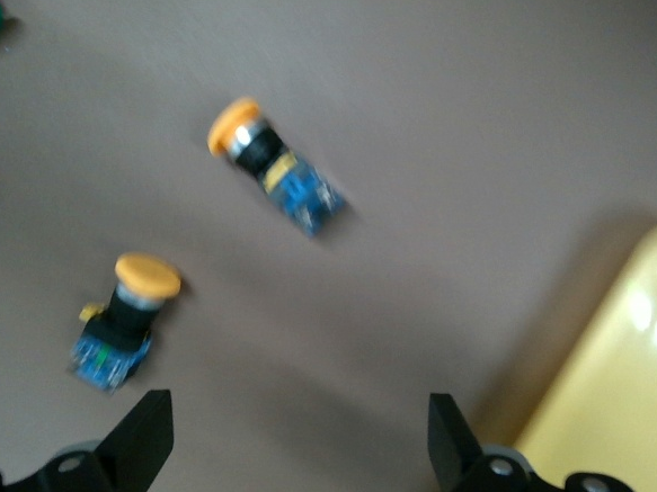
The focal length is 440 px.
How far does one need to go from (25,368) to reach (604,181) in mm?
387

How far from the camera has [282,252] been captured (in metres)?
0.272

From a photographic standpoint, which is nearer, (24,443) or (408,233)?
(408,233)

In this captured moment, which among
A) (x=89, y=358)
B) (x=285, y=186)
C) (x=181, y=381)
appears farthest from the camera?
(x=181, y=381)

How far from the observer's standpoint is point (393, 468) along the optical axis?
0.929 feet

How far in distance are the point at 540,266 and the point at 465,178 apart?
0.071 meters

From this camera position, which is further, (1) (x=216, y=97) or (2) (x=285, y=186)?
(1) (x=216, y=97)

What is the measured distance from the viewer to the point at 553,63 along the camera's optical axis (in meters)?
0.252

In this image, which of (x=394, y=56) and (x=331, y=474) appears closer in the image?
(x=394, y=56)

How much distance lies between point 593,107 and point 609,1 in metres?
0.060

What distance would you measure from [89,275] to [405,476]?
243mm

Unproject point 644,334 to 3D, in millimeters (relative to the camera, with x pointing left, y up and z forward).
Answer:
(-193, -55, 263)

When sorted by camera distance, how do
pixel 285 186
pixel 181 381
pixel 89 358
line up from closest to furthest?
1. pixel 285 186
2. pixel 89 358
3. pixel 181 381

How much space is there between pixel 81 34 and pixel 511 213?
0.282m

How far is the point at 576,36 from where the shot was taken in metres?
0.249

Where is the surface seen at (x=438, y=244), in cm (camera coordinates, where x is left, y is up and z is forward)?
(-6.8, 0.1, 26.6)

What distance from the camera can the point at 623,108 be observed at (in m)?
0.252

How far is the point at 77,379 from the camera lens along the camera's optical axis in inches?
11.34

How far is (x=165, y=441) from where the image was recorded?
14.5cm

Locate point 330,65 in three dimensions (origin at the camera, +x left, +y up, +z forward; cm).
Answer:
(-0.1, 10.7, 25.8)

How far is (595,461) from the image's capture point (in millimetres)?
274

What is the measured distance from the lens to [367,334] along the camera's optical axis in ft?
0.901

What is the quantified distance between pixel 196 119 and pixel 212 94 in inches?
0.72
